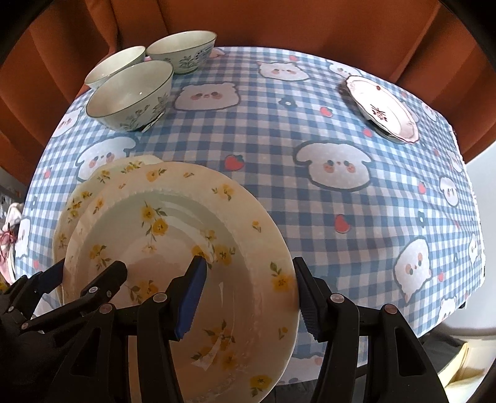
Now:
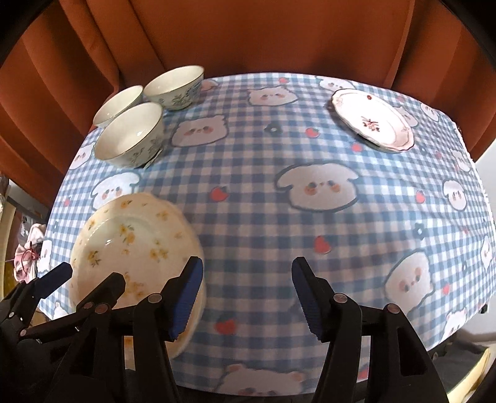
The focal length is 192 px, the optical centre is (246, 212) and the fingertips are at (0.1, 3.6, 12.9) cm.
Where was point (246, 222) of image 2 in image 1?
[265, 195]
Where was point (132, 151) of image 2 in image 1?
[135, 107]
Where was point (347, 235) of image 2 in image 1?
[363, 216]
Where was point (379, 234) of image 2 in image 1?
[389, 218]
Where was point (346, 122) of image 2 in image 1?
[360, 107]
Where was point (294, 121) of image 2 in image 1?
[307, 98]
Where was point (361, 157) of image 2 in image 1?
[371, 142]
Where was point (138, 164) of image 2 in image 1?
[138, 125]
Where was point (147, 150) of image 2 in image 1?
[151, 109]
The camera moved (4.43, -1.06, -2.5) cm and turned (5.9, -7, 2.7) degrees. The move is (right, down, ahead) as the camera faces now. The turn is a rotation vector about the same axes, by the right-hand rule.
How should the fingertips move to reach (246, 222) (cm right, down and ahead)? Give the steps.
In image 1: (265, 195)
Lens distortion: small
With the camera's turn undone = (265, 195) rotated by (-5.9, 7, -2.7) degrees = (289, 213)
Shift in x = 289 - 246 = 43 px
Pixels from centre = 289 - 246 = 43 px
Depth = (focal length × move right - pixels from centre × move ahead) / shift = (192 × 4.43 - 43 × (-2.5)) / 43 = (850.56 - (-107.5)) / 43 = 958.06 / 43 = 22.3 cm
Right of the camera = (x - centre x) × depth / focal length = (246 - 246) × 22.3 / 192 = 0.0 cm
Down from the camera = (y - centre y) × depth / focal length = (222 - 212) × 22.3 / 192 = 1.2 cm
Offset = (right, down, depth) - fingertips = (0.0, 1.2, 22.3) - (0.1, 3.6, 12.9) = (-0.1, -2.4, 9.4) cm
Would closing now pinch that exact spot? no
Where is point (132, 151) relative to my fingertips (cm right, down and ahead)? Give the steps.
In image 1: (135, 107)
Lens distortion: large, but it has little effect on this depth
With the camera's turn undone = (135, 107) rotated by (-5.9, 7, -2.7) degrees = (165, 141)
Shift in x = 165 - 132 = 33 px
Pixels from centre = 165 - 246 = -81 px
Depth = (focal length × move right - pixels from centre × move ahead) / shift = (192 × 4.43 - (-81) × (-2.5)) / 33 = (850.56 - 202.5) / 33 = 648.06 / 33 = 19.6 cm
Right of the camera ≈ -14.1 cm
Down from the camera ≈ -7.6 cm
Offset = (right, down, depth) - fingertips = (-14.1, -7.6, 19.6) - (0.1, 3.6, 12.9) = (-14.2, -11.2, 6.7) cm
Would closing now pinch that exact spot? no
